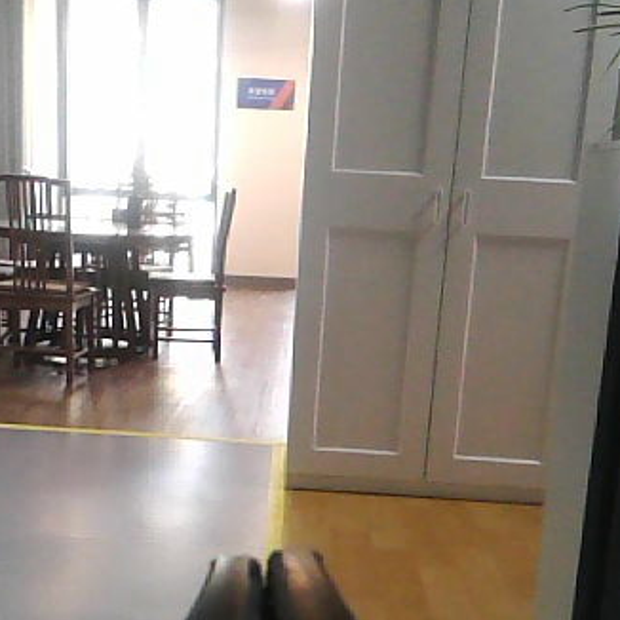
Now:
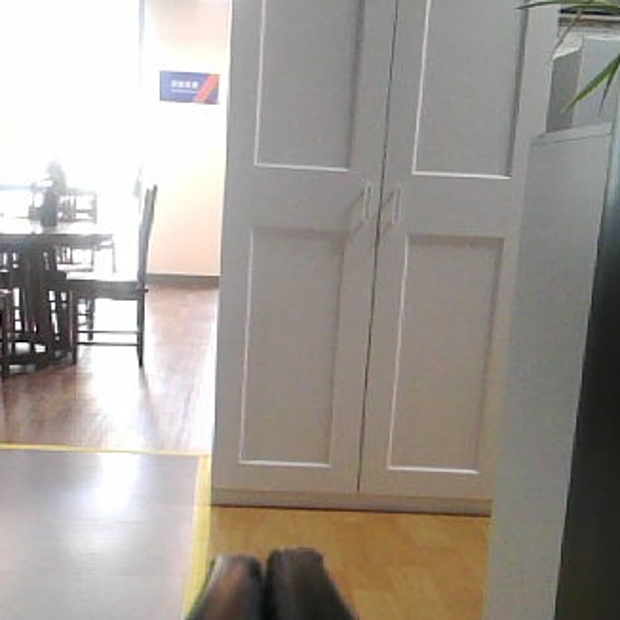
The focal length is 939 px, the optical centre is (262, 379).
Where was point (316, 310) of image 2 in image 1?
[387, 307]
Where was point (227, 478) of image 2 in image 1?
[301, 463]
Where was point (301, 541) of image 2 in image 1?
[369, 523]
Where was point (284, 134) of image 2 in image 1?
[360, 141]
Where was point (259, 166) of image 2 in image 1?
[336, 171]
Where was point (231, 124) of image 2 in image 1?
[310, 130]
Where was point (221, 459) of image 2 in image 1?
[296, 446]
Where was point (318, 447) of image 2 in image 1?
[387, 437]
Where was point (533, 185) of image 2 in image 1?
[588, 189]
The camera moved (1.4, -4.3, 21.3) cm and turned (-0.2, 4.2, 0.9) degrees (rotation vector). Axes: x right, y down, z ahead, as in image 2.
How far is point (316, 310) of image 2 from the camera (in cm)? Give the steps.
In image 1: (387, 307)
Lens distortion: small
With the camera's turn undone = (387, 307) rotated by (0.2, -4.2, -0.9) degrees = (316, 303)
Disparity in y = 303 − 310 = -7 px, too small to triangulate
Depth ≈ 310.2 cm
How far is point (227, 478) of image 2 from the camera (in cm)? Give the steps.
In image 1: (301, 463)
Lens distortion: small
With the camera's turn undone = (301, 463) rotated by (0.2, -4.2, -0.9) degrees = (233, 460)
Disparity in y = 460 − 478 = -18 px
Pixels from centre = 460 − 379 = 81 px
Depth = (focal length × move down − pixels from centre × move ahead) / disparity = (939 × (-4.3) − 81 × 21.3) / (-18) = (-4037.7 − 1725.3) / (-18) = -5763 / (-18) = 320.2 cm
